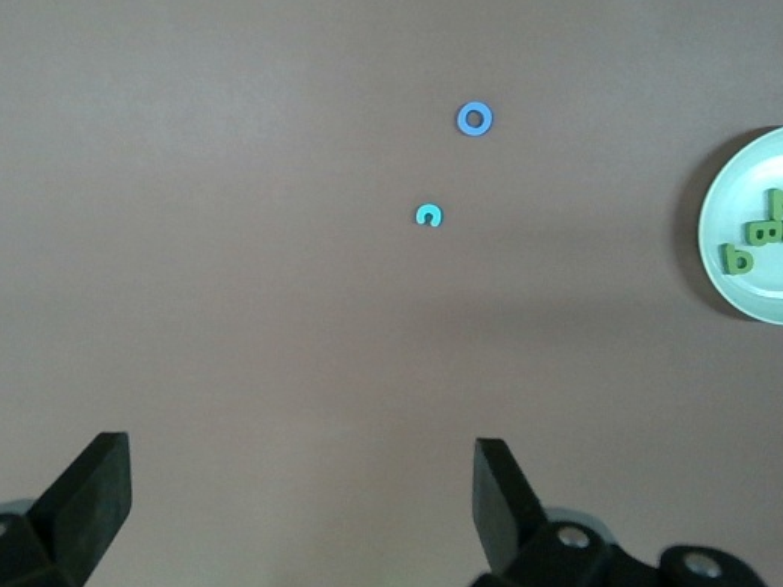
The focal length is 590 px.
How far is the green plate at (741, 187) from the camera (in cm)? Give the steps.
Real span ≈ 17.8 cm
Opposite edges: (756, 138), (756, 319)
Span in pixels = 319 - 138 = 181 px
Depth = focal length * real span / span in pixels = 590 * 17.8 / 181 = 58.0 cm
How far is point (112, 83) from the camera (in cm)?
59.8
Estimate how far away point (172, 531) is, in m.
0.674
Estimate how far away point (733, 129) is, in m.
0.572
